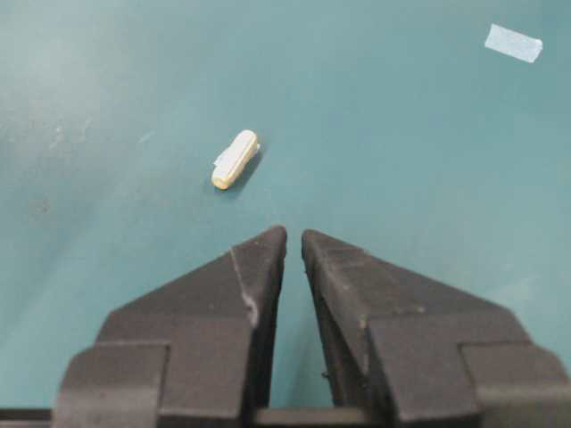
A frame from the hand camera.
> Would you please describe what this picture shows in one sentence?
A gripper's two dark fingers reach over a teal surface on which lie a small cream-coloured cylindrical piece and, near the upper right, a pale strip that looks like tape.
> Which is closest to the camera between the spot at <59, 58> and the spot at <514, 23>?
the spot at <59, 58>
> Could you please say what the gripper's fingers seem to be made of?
They seem to be made of a dark, flexible rubber or plastic.
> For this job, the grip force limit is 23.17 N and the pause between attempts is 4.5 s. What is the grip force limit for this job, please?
23.17 N
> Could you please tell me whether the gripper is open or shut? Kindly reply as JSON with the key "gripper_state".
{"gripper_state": "open"}
